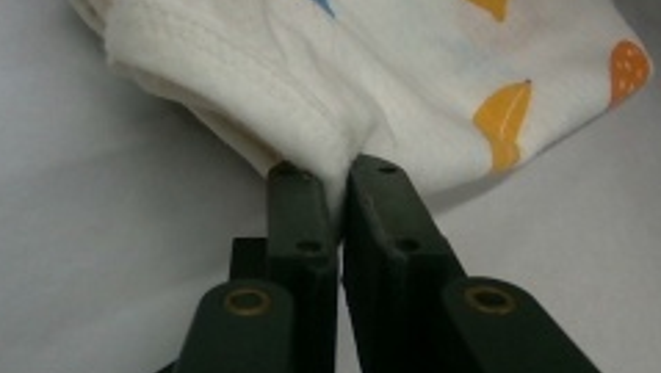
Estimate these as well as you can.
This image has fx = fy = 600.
camera range gap the point at (504, 150) over the point at (319, 313): 6.1 cm
camera range gap the point at (452, 106) over the point at (103, 302): 3.0 cm
range to the point at (344, 29): 11.7 cm
the point at (159, 128) range from camera: 12.1 cm
the point at (81, 371) depth value: 10.4 cm
true distance the point at (81, 371) to the point at (103, 302): 1.2 cm
the point at (159, 128) to the point at (319, 313) dist: 6.2 cm
